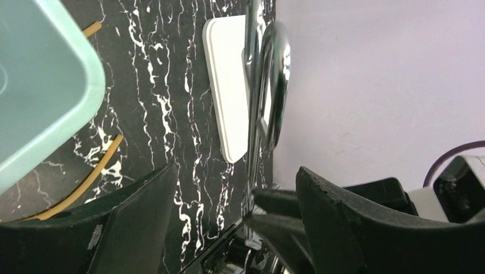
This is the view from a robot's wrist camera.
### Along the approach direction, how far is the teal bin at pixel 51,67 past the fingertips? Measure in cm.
4.6 cm

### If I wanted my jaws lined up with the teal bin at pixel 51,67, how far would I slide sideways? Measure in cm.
left: 11.0 cm

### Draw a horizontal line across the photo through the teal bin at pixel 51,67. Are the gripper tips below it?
yes

